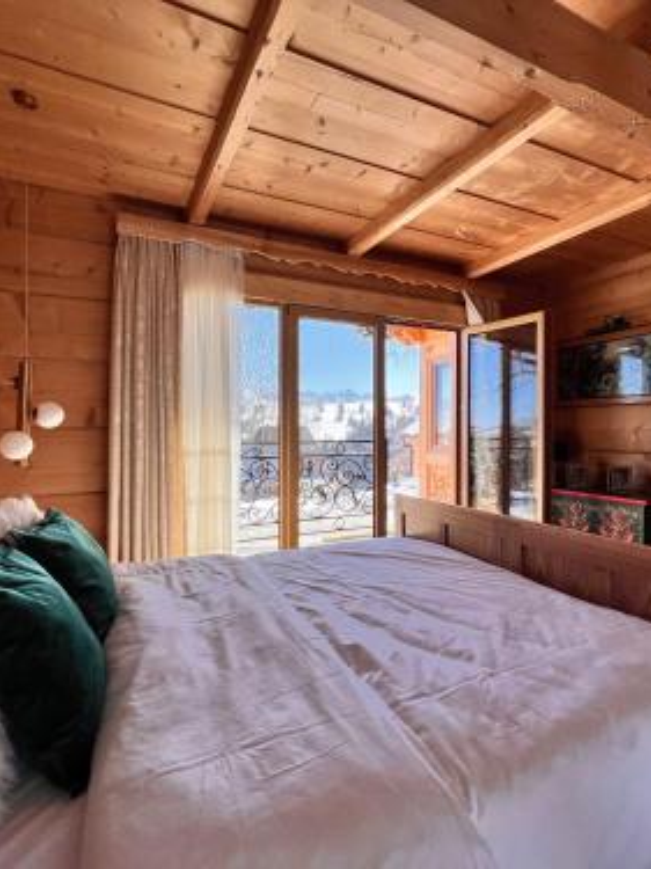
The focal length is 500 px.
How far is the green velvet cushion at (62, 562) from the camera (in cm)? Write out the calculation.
Opposite edges: (11, 532), (108, 635)
Real size ≈ 36.4 cm
Size in the image = √((108 - 11)² + (635 - 532)²) = 141 px
Distance from the camera = focal length × real size / size in the image = 500 × 36.4 / 141 = 129.1 cm
